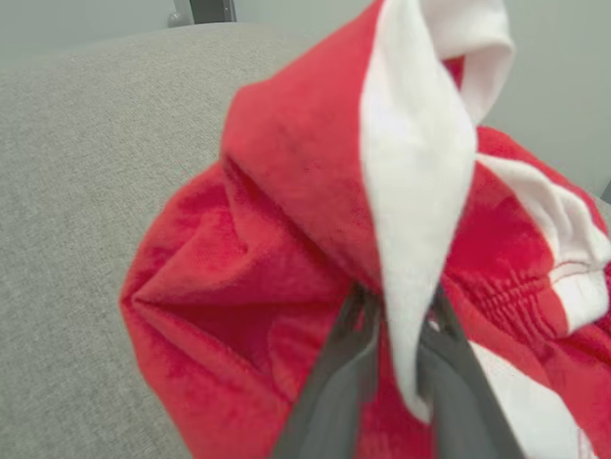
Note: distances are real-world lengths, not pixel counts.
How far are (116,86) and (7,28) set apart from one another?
524 mm

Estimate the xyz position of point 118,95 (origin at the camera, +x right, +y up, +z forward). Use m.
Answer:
(-0.139, 0.101, 0.345)

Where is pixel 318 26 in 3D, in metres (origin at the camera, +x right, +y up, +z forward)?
(0.028, 0.396, 0.830)

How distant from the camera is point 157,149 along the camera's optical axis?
28.4 centimetres

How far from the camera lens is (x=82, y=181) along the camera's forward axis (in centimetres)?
26.3

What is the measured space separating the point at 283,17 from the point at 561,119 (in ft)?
2.038

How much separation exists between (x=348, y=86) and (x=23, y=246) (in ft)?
0.687

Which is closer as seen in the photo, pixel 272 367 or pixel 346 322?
pixel 346 322

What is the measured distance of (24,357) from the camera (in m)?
0.183

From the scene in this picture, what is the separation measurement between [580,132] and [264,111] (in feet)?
1.854

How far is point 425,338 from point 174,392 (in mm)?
67

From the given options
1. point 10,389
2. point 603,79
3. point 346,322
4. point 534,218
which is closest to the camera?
point 346,322

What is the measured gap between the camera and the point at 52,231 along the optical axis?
0.235 m

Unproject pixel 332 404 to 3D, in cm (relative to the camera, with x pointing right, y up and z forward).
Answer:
(0.4, -2.8, 6.5)

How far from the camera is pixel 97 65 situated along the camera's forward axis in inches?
15.43

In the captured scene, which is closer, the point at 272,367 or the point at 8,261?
the point at 272,367

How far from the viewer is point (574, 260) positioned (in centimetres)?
10.6

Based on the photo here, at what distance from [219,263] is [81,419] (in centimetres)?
10.2

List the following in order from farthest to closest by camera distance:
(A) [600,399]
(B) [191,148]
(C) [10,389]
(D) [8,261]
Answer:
1. (B) [191,148]
2. (D) [8,261]
3. (C) [10,389]
4. (A) [600,399]

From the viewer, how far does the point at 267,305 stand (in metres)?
0.114

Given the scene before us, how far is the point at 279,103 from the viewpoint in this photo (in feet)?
0.310

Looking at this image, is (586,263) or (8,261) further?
(8,261)

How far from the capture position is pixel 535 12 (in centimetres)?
49.2
